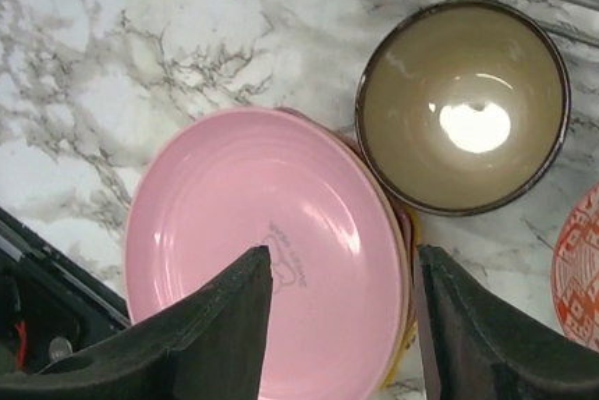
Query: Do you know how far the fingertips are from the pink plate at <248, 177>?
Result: 205 mm.
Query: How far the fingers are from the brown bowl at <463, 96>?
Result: 203 mm.
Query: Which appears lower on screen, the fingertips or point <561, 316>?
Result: Point <561, 316>.
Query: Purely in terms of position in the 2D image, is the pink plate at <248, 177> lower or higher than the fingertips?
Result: Higher.
